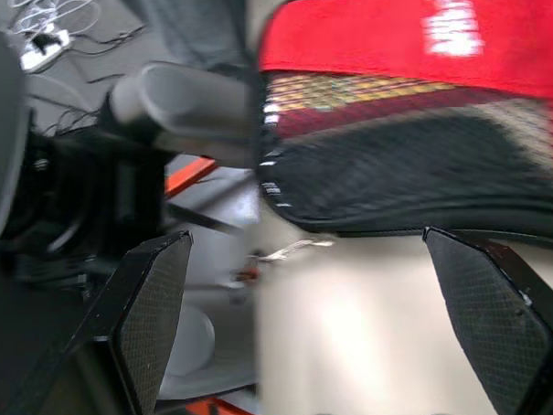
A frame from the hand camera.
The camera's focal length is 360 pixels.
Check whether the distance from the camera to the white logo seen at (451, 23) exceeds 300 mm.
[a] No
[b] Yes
[a]
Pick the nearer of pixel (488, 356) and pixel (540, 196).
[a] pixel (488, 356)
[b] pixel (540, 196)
[a]
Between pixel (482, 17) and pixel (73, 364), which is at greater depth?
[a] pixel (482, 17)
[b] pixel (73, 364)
[a]
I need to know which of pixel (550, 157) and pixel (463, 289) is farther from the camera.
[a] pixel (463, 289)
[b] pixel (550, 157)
[b]
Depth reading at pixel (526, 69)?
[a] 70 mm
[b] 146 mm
[b]
